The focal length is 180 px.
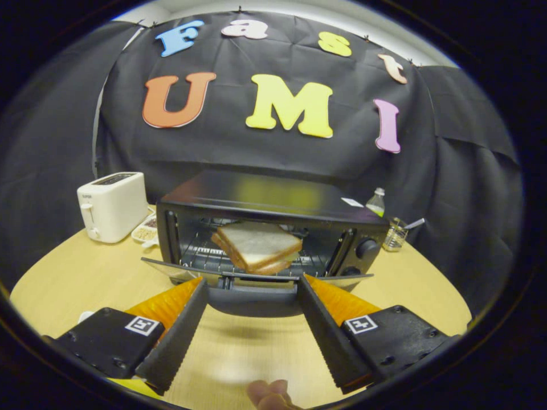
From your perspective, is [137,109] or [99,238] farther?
[137,109]

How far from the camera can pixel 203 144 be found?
592mm

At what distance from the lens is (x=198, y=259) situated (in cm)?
31.5

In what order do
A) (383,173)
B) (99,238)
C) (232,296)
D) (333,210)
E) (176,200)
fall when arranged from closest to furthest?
(232,296), (176,200), (333,210), (99,238), (383,173)

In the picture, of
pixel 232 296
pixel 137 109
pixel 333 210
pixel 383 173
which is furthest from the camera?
pixel 383 173

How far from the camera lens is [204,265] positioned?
0.309 metres

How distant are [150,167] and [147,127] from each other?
19.2 cm

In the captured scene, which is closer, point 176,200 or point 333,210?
point 176,200

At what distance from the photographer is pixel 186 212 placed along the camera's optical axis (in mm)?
195

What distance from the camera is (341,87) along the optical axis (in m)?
0.613

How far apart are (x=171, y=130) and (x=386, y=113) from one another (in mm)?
925

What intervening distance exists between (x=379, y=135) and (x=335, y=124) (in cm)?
21.6

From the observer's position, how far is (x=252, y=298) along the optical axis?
12.6cm

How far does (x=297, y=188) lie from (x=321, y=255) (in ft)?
0.483

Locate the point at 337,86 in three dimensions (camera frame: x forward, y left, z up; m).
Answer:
(0.611, -0.307, 0.602)

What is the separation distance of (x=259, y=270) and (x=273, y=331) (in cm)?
12.2

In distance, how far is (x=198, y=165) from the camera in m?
0.609

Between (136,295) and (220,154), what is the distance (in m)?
0.562

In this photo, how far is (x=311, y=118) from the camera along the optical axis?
627mm

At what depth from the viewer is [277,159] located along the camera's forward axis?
2.118ft

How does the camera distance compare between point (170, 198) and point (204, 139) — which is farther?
point (204, 139)

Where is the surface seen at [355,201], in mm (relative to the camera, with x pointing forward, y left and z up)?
(307, -148, 7)

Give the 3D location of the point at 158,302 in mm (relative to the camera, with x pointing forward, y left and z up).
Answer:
(83, 71, -72)
